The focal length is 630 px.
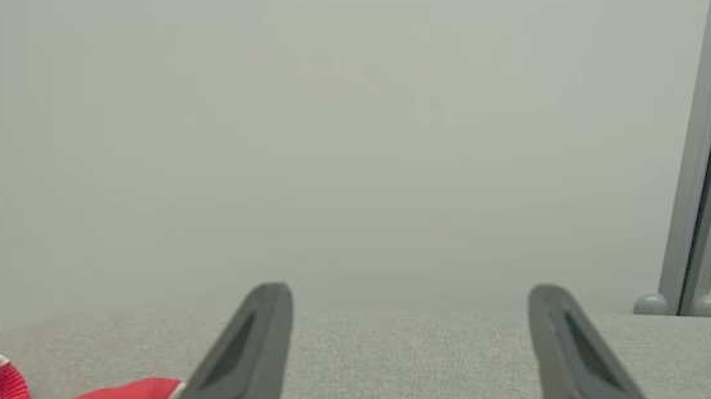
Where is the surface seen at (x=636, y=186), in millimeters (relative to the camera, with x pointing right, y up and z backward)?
(323, 17, -686)

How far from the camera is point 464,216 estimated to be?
734mm

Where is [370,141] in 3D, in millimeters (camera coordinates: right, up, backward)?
(20, 66, -724)

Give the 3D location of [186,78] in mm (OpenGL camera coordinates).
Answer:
(-186, 135, -738)

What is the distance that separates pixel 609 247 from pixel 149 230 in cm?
56.9

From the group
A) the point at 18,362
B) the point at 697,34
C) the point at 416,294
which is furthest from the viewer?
the point at 416,294

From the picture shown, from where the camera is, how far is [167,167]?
779mm

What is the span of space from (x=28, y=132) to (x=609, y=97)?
0.678 metres

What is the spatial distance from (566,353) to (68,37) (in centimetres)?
77.6

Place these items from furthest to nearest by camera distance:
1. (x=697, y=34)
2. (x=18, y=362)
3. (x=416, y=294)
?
(x=416, y=294), (x=697, y=34), (x=18, y=362)

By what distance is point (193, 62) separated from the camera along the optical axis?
2.397 feet

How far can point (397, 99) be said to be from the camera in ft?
2.310

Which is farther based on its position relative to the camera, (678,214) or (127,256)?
(127,256)

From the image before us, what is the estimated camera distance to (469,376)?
1.233 feet

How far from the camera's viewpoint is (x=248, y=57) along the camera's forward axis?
718mm

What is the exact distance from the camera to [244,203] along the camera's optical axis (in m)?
0.778

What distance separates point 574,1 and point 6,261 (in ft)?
2.543

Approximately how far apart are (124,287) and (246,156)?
25.8 centimetres

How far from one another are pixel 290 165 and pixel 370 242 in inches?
5.18

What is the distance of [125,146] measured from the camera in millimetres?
779

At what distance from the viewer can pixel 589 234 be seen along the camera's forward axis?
2.344 feet

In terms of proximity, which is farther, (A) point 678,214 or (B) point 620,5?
(A) point 678,214

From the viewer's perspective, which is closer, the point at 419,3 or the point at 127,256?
the point at 419,3
